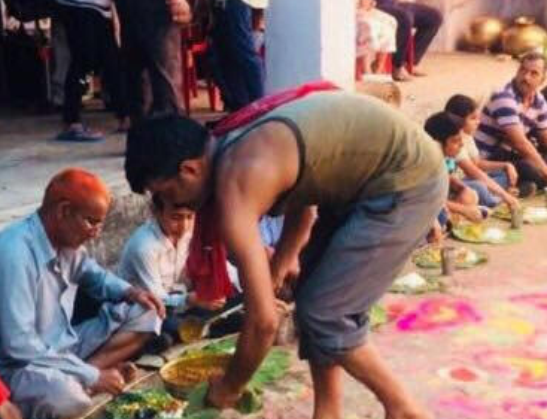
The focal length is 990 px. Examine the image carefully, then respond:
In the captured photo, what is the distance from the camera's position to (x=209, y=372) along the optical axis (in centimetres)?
395

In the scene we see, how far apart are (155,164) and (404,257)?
922mm

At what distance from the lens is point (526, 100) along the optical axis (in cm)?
715

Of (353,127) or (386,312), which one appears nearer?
(353,127)

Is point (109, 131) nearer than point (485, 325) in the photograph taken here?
No

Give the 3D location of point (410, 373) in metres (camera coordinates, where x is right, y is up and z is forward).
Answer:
(0.57, -0.69, 4.11)

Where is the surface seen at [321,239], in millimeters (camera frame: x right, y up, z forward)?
(165, -104, 3422)

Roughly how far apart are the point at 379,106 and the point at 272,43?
3.95 m

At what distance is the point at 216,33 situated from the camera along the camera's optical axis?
20.5 ft

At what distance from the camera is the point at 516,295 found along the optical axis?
5104 millimetres

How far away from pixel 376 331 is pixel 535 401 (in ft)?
3.15

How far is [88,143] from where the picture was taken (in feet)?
19.8

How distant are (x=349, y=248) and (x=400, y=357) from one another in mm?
1260

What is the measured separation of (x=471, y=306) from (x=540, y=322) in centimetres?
36

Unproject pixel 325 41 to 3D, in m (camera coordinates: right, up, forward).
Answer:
(0.36, 1.15, 6.84)

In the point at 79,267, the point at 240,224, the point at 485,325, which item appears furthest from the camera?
the point at 485,325

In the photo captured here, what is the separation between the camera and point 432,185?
3.26 m

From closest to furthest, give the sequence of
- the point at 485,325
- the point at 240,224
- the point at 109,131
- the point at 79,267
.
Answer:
the point at 240,224 → the point at 79,267 → the point at 485,325 → the point at 109,131

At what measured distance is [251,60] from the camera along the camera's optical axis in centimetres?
615

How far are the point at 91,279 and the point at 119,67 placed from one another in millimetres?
2479

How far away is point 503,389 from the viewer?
12.9 ft

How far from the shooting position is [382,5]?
8.98 metres
